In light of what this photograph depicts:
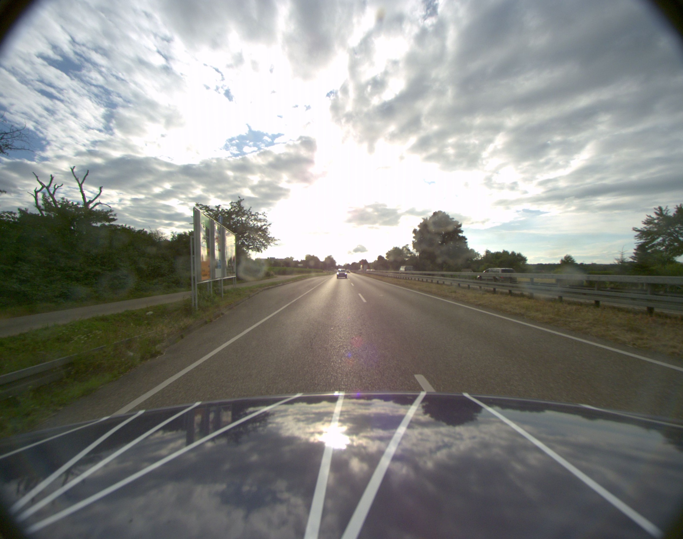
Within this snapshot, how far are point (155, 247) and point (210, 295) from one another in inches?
590

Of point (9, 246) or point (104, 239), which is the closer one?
point (9, 246)

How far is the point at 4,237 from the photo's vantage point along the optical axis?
1034 cm

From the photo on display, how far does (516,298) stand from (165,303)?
17.7 meters

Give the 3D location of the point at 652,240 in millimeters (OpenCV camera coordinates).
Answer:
(57856, -5970, 44774)

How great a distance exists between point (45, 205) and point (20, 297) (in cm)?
830

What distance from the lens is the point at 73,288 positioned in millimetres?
11413

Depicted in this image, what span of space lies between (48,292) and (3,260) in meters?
1.93

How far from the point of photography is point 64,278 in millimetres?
11734

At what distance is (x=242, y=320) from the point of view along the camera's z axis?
8240 millimetres

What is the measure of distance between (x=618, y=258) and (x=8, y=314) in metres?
43.0

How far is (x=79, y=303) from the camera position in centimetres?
1070

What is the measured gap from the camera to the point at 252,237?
31448 millimetres

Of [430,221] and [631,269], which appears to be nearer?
[631,269]

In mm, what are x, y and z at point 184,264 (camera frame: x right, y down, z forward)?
(-13871, -653, 20975)

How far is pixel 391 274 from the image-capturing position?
39.4 meters

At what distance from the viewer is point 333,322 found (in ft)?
25.1

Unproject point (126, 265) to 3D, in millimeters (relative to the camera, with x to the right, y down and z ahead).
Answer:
(-13748, -455, 15264)

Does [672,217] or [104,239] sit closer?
[104,239]

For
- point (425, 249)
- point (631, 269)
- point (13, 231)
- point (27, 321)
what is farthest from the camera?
point (425, 249)

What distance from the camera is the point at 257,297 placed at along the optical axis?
49.3 feet

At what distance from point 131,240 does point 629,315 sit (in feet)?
87.3

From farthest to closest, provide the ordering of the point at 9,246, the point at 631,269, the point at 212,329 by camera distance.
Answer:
the point at 631,269 > the point at 9,246 > the point at 212,329
